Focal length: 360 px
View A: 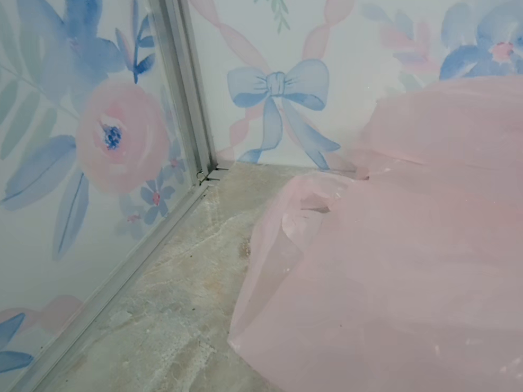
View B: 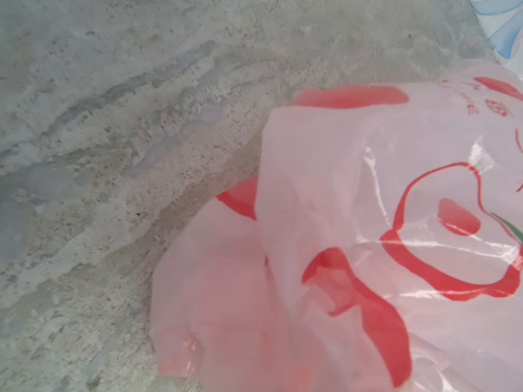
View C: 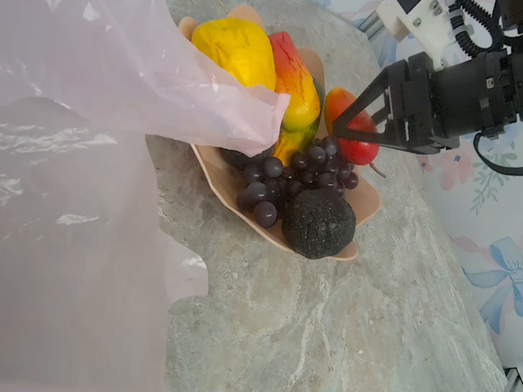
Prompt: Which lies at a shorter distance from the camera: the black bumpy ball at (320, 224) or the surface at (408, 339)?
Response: The black bumpy ball at (320, 224)

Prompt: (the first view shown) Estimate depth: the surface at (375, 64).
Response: 429 mm

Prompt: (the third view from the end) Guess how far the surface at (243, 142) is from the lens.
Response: 546 mm

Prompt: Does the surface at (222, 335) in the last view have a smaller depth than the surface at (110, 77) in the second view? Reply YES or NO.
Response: NO

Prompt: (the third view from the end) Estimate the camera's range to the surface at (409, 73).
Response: 421 mm

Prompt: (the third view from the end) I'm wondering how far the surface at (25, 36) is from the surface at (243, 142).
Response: 282 mm

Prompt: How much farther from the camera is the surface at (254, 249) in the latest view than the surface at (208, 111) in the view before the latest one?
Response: 150 mm

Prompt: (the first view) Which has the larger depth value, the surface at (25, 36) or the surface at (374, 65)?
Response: The surface at (374, 65)

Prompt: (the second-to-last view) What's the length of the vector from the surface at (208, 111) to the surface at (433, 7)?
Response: 288 mm

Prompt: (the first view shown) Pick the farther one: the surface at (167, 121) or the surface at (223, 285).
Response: The surface at (167, 121)

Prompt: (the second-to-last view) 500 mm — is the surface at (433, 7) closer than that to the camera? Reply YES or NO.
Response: YES

